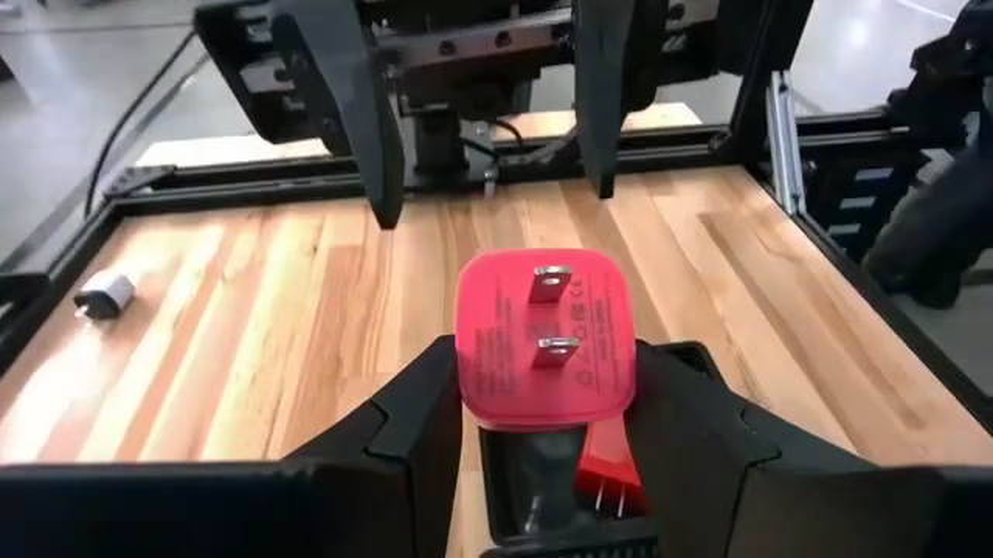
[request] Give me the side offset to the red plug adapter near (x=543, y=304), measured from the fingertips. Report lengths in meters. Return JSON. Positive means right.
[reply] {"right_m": -0.001}
